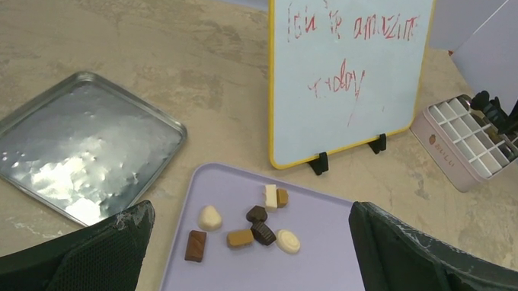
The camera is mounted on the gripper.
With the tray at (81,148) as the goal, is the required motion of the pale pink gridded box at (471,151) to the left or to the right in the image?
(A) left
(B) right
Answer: A
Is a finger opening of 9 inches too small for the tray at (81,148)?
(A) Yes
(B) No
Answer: B
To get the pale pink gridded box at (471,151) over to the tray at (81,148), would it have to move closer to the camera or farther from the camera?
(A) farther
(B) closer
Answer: B
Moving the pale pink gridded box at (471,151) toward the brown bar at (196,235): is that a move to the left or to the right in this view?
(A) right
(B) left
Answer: B
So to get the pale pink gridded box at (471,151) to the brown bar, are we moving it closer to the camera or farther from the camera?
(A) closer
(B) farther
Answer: A
